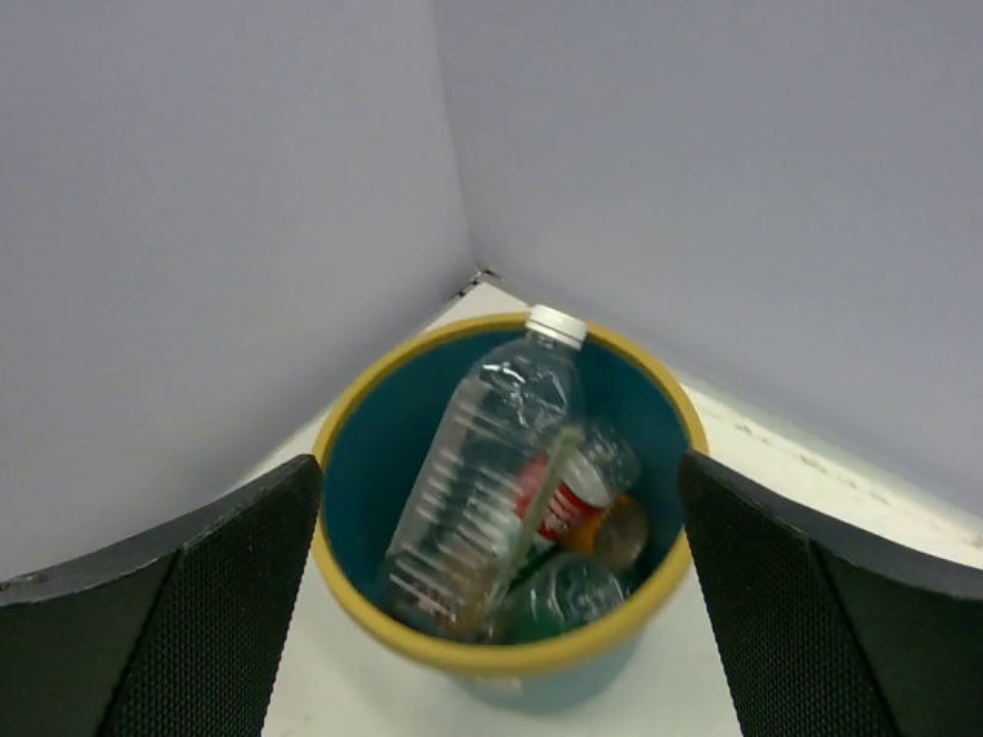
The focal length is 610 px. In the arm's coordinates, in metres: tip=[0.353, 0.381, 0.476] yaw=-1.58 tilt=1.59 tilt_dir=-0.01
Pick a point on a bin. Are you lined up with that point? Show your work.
Bin: at (461, 653)
Going straight down, the gripper lands at: (554, 672)
Offset right in the image ≈ -0.046 m
Offset up in the image ≈ 0.009 m
Image right, in the arm's axes = (cos(yaw), sin(yaw)) = (cos(-1.58), sin(-1.58)) = (-0.009, -1.000)
Image up, in the arm's axes = (-sin(yaw), cos(yaw)) = (1.000, -0.009)
Move = offset right × image right + offset up × image up = -0.046 × (-0.009, -1.000) + 0.009 × (1.000, -0.009) = (0.009, 0.046) m
New position = tip + move = (0.353, 0.381) + (0.009, 0.046) = (0.362, 0.427) m
Distance to move = √(0.009² + 0.046²) = 0.047 m
Lined up (within 0.02 m)? 0.047 ≥ 0.02, so no
